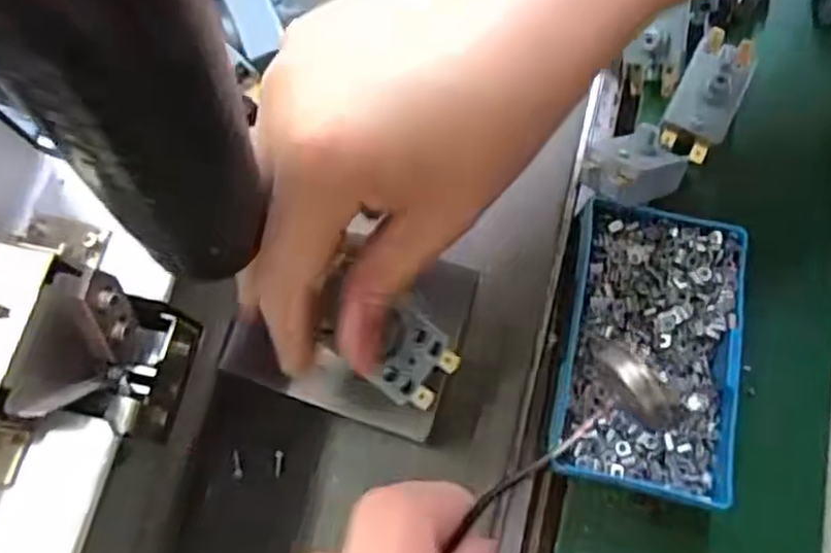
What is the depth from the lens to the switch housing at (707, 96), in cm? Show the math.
Edges: (749, 39), (688, 160)
True size across the view ≈ 6.3 cm
Apparent size = √((749 - 688)² + (160 - 39)²) = 136 px
Focal length ≈ 710 px
Depth = focal length · true size / apparent size = 710 · 6.3 / 136 = 32.9 cm
